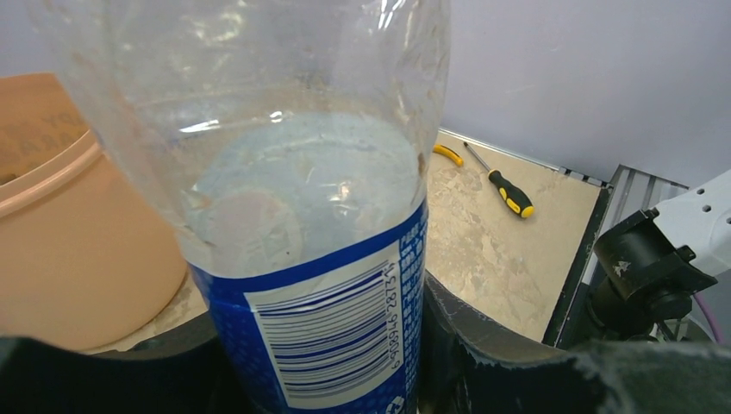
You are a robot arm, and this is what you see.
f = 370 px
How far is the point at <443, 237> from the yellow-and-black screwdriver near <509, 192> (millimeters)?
128
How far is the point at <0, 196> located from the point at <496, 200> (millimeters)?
570
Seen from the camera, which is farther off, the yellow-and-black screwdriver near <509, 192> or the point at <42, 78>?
yellow-and-black screwdriver near <509, 192>
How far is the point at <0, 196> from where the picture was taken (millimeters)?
278
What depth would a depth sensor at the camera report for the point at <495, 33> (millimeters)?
597
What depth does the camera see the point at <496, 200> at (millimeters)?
586
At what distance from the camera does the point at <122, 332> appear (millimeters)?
439
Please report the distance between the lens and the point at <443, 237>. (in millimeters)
539
